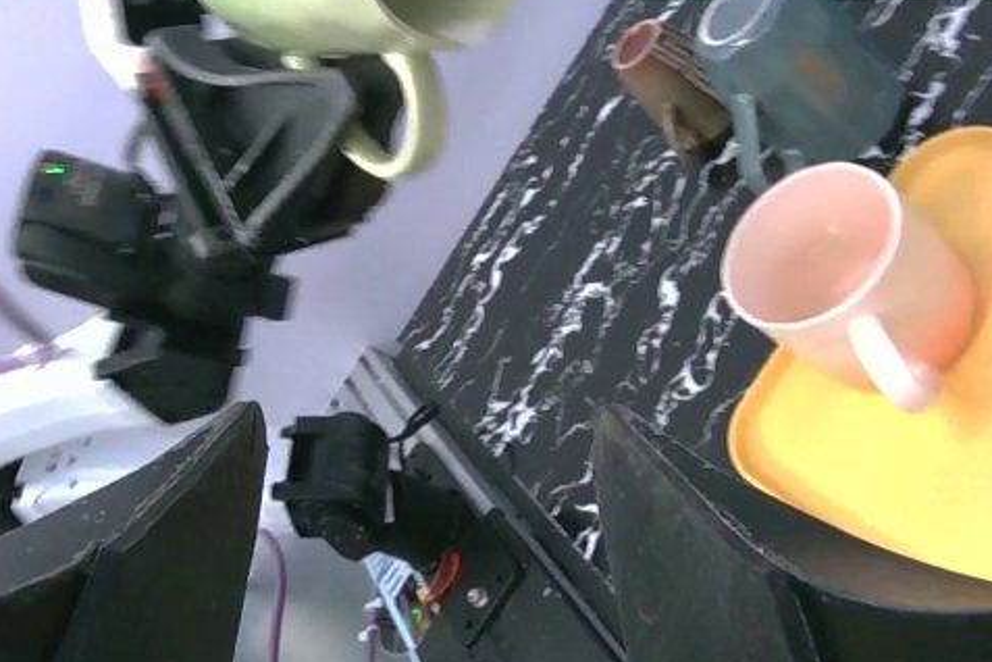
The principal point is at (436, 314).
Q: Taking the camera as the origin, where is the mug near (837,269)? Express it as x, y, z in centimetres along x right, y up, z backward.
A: (20.8, 2.4, -42.1)
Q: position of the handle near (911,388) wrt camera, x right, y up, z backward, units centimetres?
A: (19.1, -2.9, -32.5)
